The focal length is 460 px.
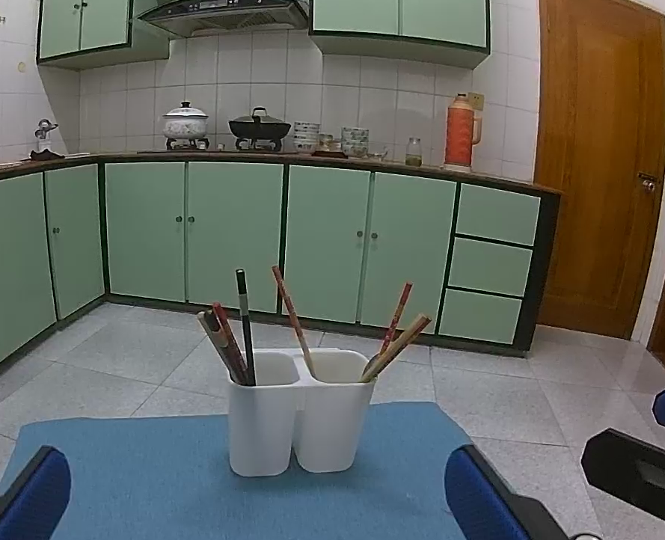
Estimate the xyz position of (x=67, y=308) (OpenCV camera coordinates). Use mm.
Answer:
(-1217, 156, 1873)

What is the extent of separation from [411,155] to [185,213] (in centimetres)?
105.9

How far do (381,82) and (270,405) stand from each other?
7.311 feet

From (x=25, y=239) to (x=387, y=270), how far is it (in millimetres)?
1526

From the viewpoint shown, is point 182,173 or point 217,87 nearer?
point 182,173

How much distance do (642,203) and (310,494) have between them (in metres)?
2.714

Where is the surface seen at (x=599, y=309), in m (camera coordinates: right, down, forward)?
(1.654, 0.184, 2.481)

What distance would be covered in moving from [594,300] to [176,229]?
2384 millimetres

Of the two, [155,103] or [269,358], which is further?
[155,103]

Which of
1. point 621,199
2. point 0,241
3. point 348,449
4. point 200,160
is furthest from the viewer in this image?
point 621,199

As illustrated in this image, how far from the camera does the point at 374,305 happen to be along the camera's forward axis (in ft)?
6.771

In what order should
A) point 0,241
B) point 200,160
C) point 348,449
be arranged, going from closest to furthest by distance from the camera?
point 348,449 → point 0,241 → point 200,160

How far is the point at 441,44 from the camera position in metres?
1.826

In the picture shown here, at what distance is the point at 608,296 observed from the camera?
8.044ft

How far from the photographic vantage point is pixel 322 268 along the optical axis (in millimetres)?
2046

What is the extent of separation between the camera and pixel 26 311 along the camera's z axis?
61.37 inches

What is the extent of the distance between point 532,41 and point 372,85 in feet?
3.137

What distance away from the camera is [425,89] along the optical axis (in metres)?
2.301

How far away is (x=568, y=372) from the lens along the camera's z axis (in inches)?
76.74

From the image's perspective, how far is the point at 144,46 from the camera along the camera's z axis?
2.101 meters

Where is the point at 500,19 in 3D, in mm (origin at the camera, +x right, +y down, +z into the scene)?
(959, -1371, 2130)

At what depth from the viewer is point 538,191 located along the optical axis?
1.831m

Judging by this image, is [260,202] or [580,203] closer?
[260,202]
